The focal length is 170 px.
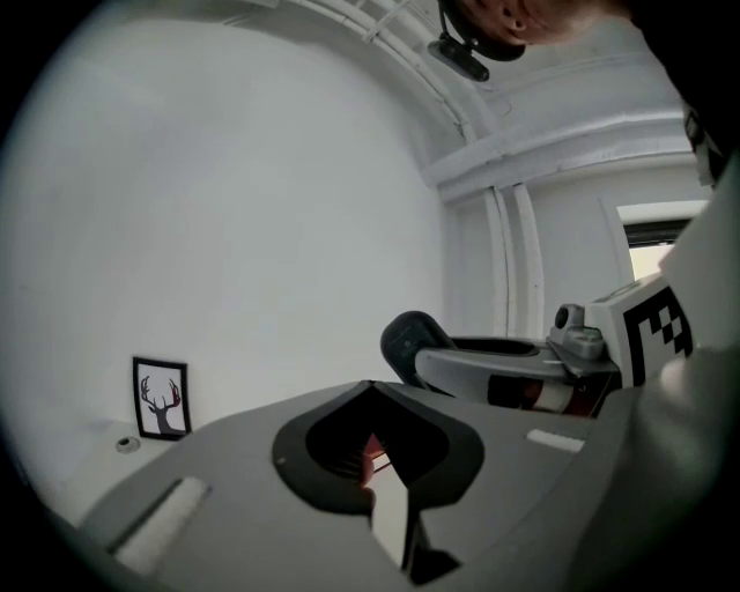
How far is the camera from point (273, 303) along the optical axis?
46.3 cm

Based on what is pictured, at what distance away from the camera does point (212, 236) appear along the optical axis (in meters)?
0.358

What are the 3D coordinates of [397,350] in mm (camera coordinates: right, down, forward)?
(24, 47, 146)

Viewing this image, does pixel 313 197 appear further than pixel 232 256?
Yes

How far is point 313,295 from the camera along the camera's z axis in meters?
0.542

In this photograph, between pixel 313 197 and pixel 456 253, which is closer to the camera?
pixel 313 197

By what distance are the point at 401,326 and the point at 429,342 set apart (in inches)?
1.05

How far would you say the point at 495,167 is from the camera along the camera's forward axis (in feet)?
2.596

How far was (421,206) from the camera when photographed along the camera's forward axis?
3.147 feet

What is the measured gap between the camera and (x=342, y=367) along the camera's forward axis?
59.3cm

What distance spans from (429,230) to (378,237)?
17.62 inches

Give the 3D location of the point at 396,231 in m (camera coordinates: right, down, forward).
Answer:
(0.125, -0.314, 0.798)

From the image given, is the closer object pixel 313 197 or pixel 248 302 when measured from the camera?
pixel 248 302

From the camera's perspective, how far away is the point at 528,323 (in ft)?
2.422

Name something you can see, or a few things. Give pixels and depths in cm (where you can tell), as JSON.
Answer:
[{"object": "white wall", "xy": [231, 231], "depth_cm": 39.1}, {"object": "dark computer mouse", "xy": [411, 343], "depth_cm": 14.2}, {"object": "red book", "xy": [532, 393]}]

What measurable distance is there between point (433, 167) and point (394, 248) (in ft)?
2.255

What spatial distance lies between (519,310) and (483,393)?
3.458 ft

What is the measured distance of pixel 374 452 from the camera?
324mm
